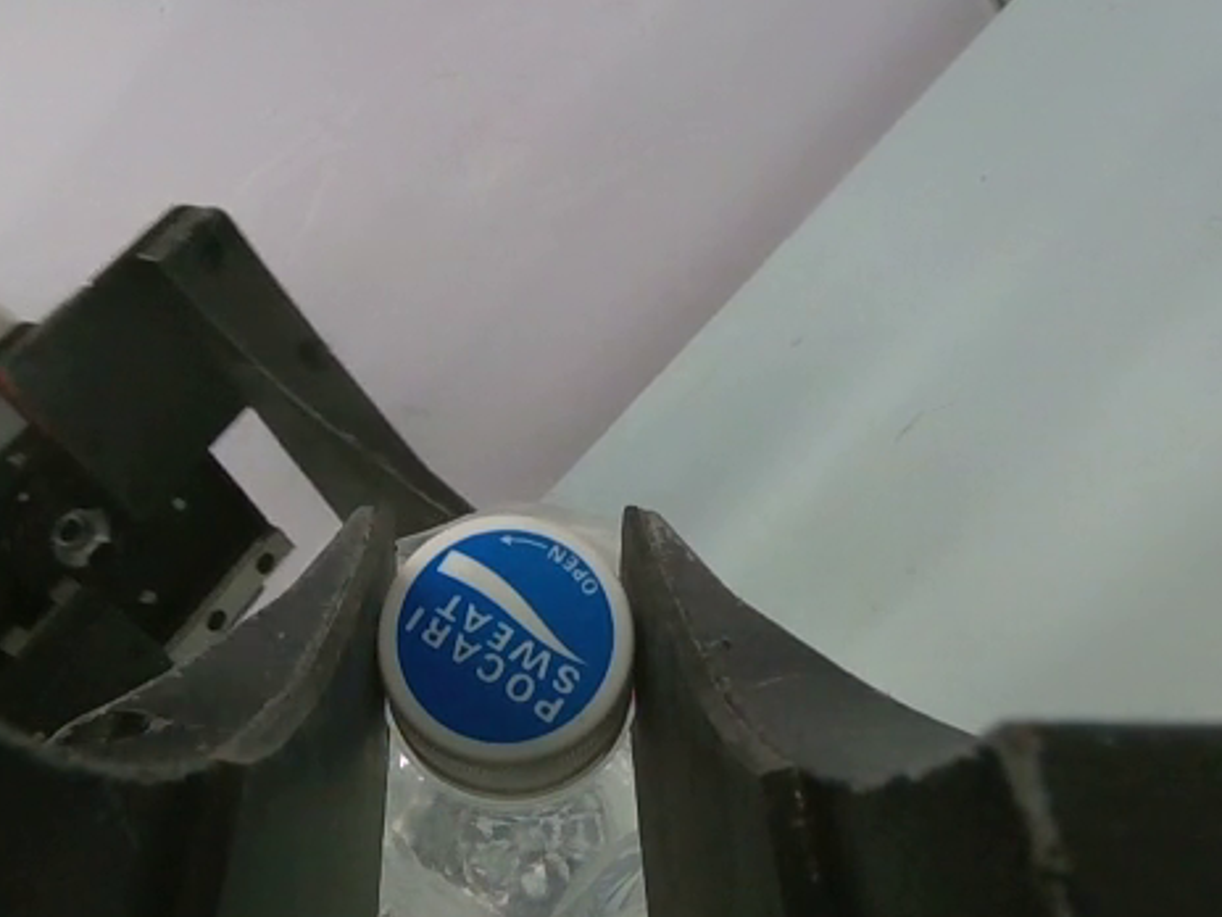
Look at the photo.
How wide do my fingers need to spread to hold the blue-white label seen at (506,625)? 2.4 cm
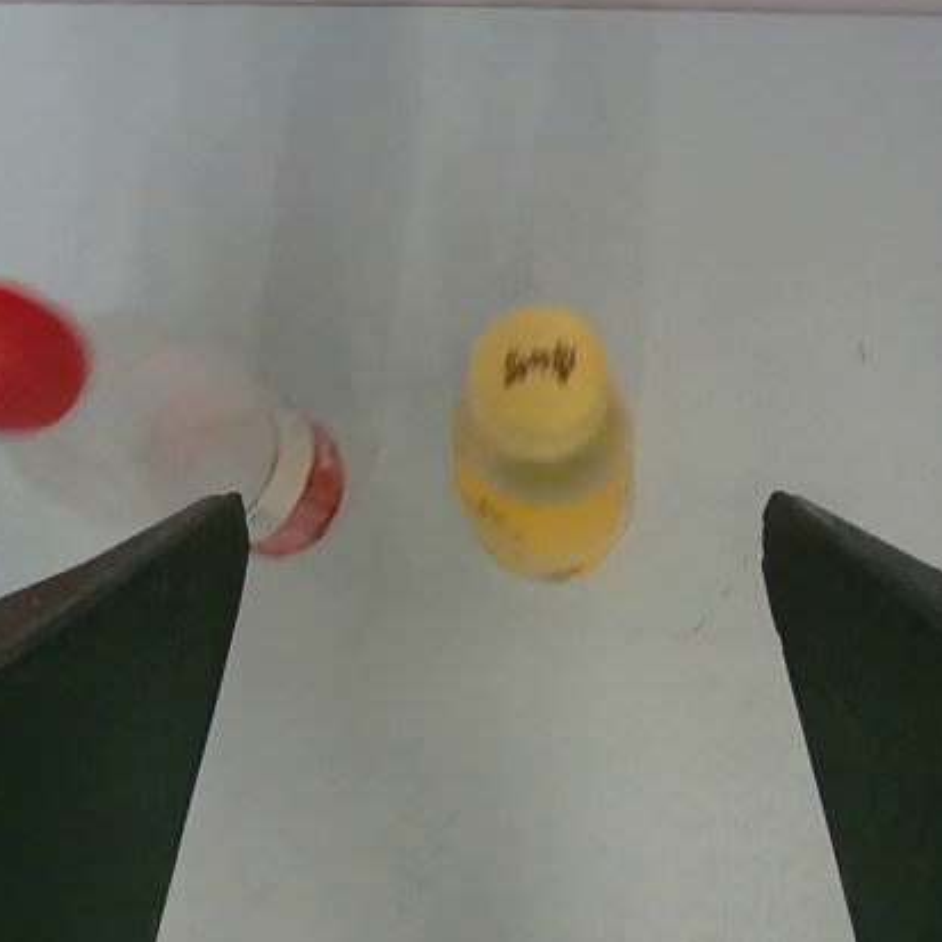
How wide do my fingers need to spread to hold the yellow cap seen at (534,372)? 3.0 cm
